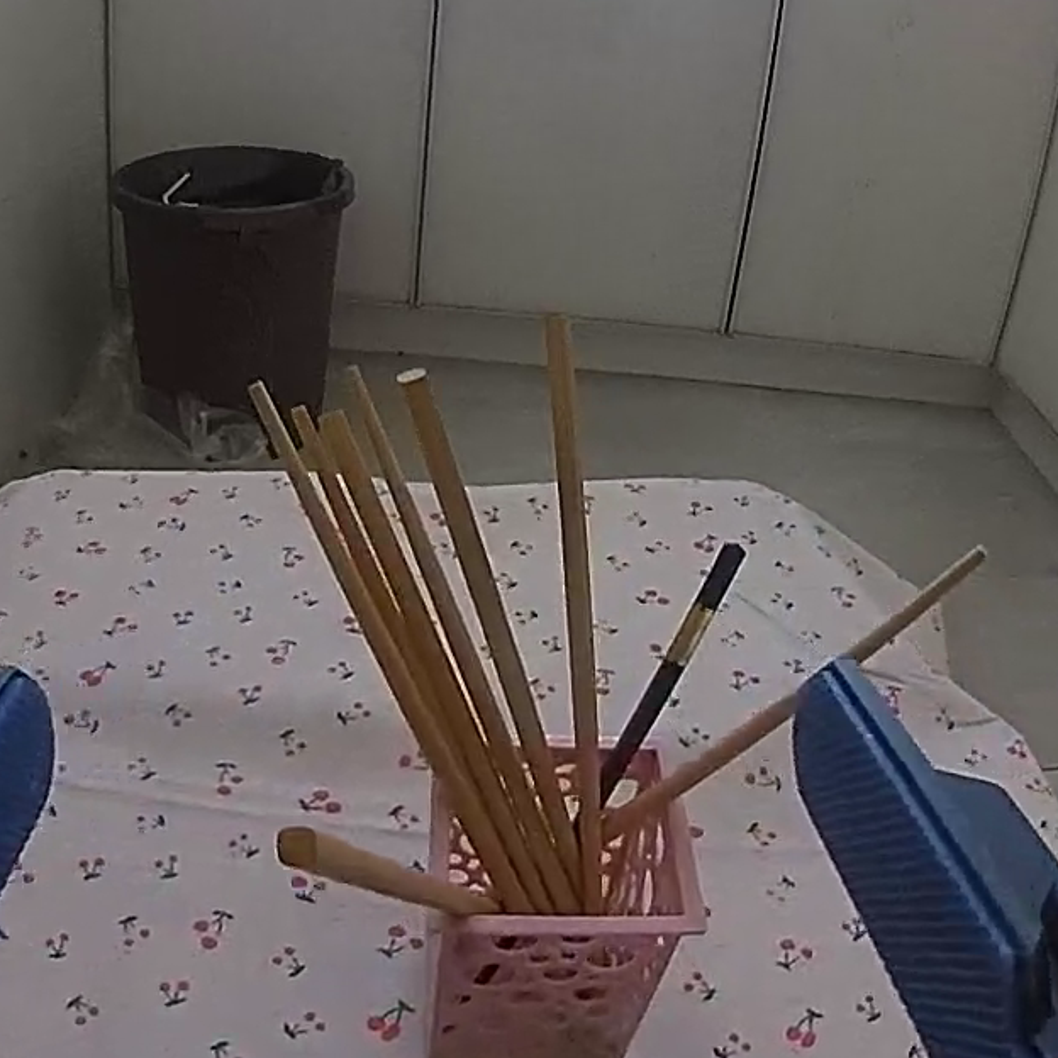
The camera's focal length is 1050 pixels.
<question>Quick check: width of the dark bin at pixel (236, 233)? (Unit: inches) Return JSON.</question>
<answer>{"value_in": 8.3}</answer>
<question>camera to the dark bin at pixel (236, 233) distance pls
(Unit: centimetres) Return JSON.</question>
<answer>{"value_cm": 98.6}</answer>
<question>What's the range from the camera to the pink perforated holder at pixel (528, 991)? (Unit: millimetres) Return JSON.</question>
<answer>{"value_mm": 273}</answer>
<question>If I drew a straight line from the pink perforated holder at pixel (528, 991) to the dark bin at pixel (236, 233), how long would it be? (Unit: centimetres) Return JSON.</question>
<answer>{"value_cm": 81.7}</answer>
